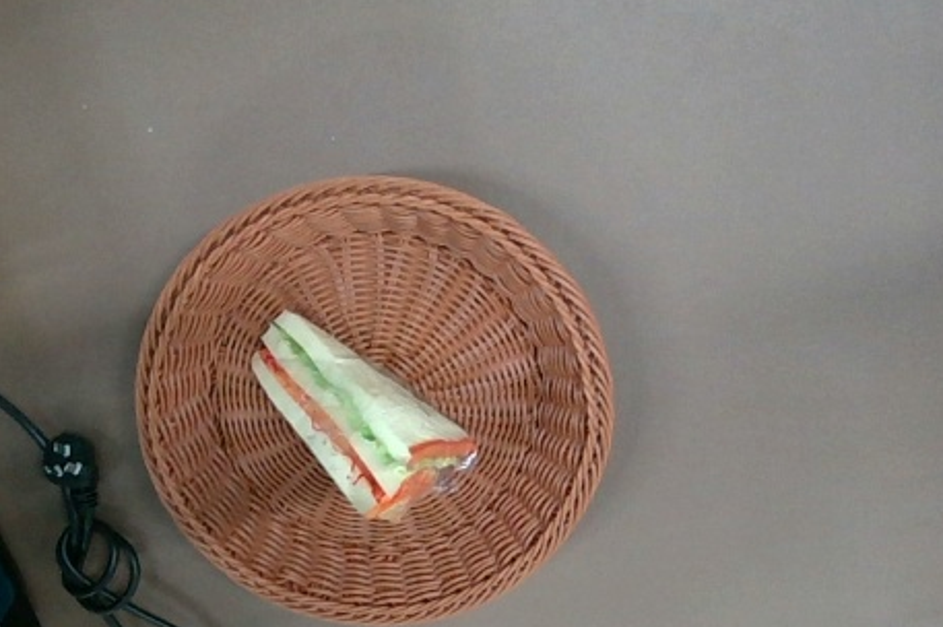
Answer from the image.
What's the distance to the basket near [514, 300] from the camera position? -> 498 mm
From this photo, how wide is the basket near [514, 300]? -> 290 mm
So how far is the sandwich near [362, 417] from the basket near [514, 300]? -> 131 mm
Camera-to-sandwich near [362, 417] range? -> 446 mm
